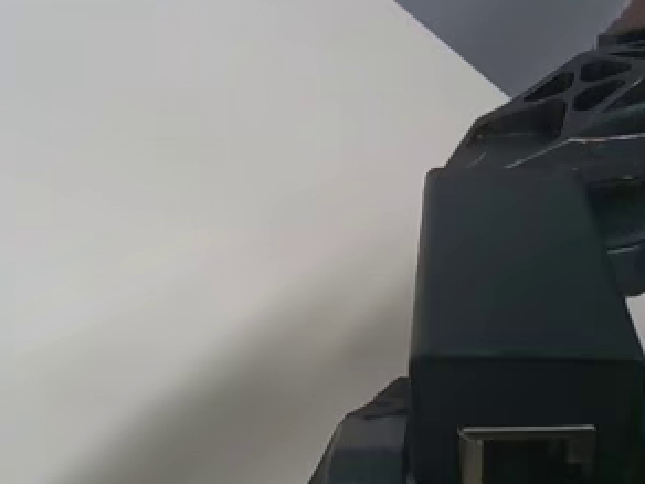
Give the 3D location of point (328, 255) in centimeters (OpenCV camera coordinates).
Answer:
(0.3, 0.6, 34.5)

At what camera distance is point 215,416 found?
0.827ft

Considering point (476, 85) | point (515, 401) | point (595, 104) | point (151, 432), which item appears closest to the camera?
point (515, 401)

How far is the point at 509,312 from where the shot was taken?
75 millimetres

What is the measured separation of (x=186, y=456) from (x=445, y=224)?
0.537ft

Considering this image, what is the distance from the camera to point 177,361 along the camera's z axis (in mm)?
262

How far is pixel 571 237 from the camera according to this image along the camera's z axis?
87mm

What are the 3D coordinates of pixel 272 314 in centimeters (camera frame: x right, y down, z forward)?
(-1.6, 2.5, 30.1)

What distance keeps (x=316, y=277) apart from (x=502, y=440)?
0.852 feet

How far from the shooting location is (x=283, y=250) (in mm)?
332

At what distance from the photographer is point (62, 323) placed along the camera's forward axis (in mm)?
251

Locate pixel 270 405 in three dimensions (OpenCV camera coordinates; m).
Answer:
(-0.015, 0.050, 0.267)

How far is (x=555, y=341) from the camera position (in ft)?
0.233

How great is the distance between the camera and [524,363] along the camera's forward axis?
70mm

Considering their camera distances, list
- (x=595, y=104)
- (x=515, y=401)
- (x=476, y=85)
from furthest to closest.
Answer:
1. (x=476, y=85)
2. (x=595, y=104)
3. (x=515, y=401)

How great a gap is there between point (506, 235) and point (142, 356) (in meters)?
0.185

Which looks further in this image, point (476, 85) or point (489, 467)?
point (476, 85)

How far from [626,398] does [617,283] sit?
1.4cm

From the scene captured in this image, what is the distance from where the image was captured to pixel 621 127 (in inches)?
4.71

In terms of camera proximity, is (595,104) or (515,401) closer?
(515,401)

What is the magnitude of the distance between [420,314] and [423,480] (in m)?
0.015

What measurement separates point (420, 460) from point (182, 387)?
189 millimetres
